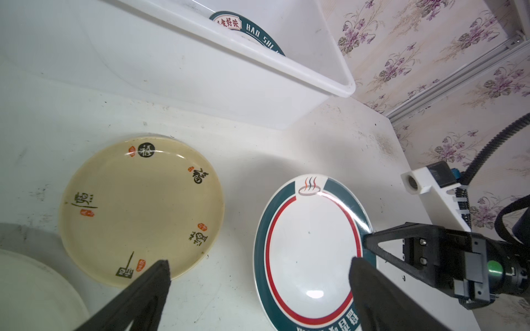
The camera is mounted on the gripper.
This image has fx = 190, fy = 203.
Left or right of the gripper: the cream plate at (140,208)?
left
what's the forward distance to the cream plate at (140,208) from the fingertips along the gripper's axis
0.096 m
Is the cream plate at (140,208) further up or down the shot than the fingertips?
up
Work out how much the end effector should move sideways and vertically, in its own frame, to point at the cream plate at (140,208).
left 0.132 m and down 0.044 m
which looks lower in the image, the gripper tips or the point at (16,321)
the point at (16,321)
